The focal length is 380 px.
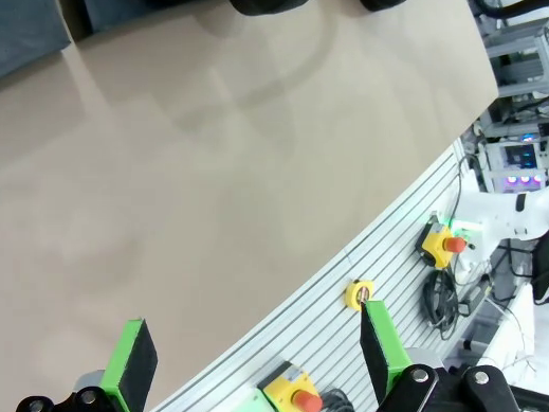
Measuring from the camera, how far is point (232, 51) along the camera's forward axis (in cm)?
43.8

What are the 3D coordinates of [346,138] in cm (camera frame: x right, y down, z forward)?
(10.4, -9.8, 54.4)

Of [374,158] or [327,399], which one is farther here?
[327,399]

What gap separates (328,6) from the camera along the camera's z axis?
0.527m

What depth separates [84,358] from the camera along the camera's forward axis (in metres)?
0.342

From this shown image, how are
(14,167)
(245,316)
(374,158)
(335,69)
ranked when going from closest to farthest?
(14,167)
(245,316)
(335,69)
(374,158)

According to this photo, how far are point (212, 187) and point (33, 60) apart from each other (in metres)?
0.235

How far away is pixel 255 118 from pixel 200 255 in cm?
17.7

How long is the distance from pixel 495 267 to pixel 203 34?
3062 millimetres

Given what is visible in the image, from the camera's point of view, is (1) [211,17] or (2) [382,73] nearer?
(1) [211,17]

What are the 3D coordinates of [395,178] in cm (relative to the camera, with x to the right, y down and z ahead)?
(19.8, -4.5, 60.9)

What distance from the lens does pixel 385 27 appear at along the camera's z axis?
604 mm

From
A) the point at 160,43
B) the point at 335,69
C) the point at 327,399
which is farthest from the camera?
the point at 327,399

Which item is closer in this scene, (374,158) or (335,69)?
(335,69)

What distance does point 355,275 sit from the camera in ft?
2.481

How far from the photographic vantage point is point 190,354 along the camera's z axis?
411 millimetres

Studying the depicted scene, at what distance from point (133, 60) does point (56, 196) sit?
16.3 cm

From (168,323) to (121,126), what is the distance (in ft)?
0.713

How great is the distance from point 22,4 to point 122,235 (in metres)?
0.244

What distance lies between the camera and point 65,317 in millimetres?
333

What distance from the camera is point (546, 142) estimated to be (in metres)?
2.324

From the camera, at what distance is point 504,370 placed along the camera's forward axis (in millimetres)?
1036

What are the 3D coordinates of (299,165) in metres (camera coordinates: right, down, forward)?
(0.033, -0.052, 0.496)
